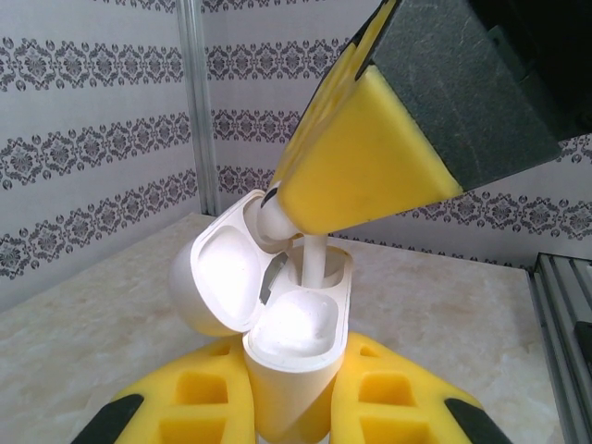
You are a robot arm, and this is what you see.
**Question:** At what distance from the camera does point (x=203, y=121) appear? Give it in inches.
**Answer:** 33.6 inches

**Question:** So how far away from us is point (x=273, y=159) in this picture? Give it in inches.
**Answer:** 32.7 inches

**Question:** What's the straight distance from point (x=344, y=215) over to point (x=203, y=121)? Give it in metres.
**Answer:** 0.830 metres

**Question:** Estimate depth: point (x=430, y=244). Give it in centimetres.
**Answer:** 73.9 centimetres

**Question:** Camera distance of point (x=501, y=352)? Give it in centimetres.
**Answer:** 43.2 centimetres

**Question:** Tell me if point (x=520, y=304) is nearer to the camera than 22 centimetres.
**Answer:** no

